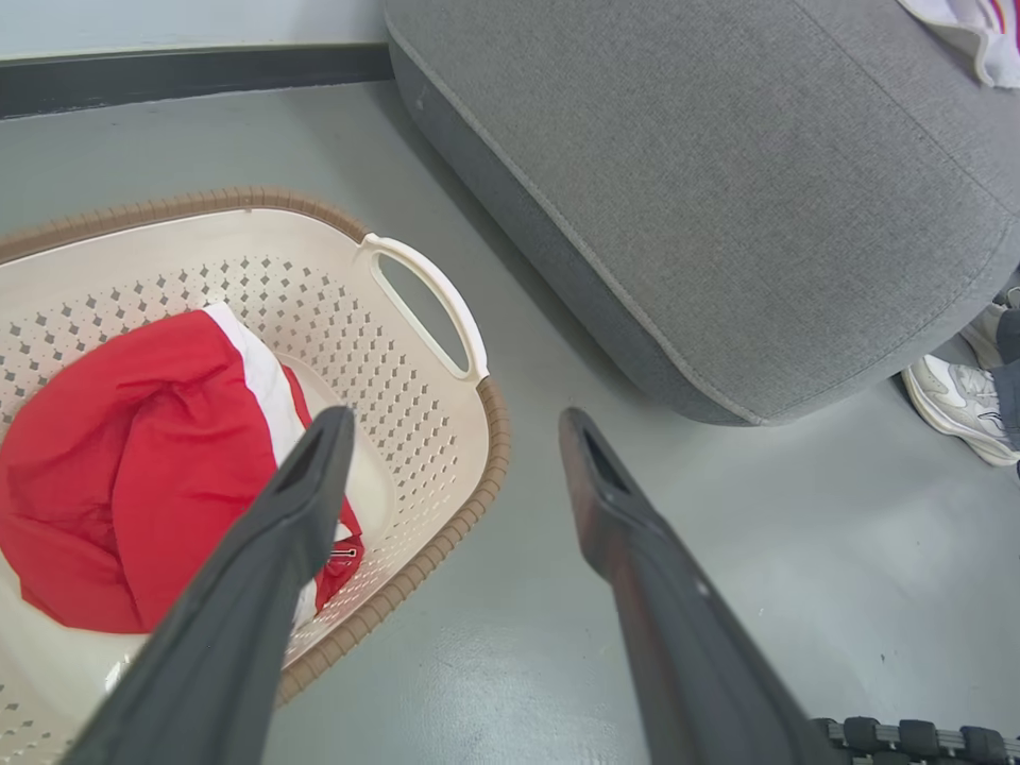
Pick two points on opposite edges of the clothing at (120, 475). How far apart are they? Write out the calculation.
Physical size ≈ 19.4 cm
Endpoints: (24, 599), (239, 324)
Size in pixels = √((239 − 24)² + (599 − 324)²) = 349 px
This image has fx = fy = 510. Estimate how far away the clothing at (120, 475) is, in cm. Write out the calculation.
Depth = focal length × physical size ÷ size in pixels = 510 × 19.4 ÷ 349 = 28.3 cm
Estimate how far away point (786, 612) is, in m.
0.51
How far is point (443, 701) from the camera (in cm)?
34.7
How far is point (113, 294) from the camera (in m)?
0.28
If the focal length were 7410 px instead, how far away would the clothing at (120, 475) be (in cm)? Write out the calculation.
Depth = focal length × physical size ÷ size in pixels = 7410 × 19.4 ÷ 349 = 411.9 cm
